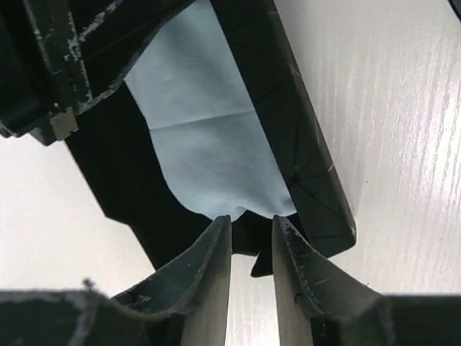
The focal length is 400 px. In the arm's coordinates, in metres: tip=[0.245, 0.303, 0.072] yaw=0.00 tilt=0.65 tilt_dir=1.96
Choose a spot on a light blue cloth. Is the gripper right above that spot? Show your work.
Light blue cloth: at (184, 82)
Spot straight below the gripper: (270, 200)
Offset right in the image ~ -0.043 m
Offset up in the image ~ 0.050 m
Image right, in the arm's axes = (cos(yaw), sin(yaw)) = (cos(0.00), sin(0.00)) = (1.000, 0.000)
Image up, in the arm's axes = (-sin(yaw), cos(yaw)) = (0.000, 1.000)
Move = offset right * image right + offset up * image up = -0.043 * (1.000, 0.000) + 0.050 * (0.000, 1.000) = (-0.043, 0.050) m
Goal = tip + move = (0.245, 0.303) + (-0.043, 0.050) = (0.202, 0.353) m
Length of the move = sqrt((-0.043)**2 + 0.050**2) = 0.066 m
Lined up (within 0.02 m)? 0.066 >= 0.02, so no
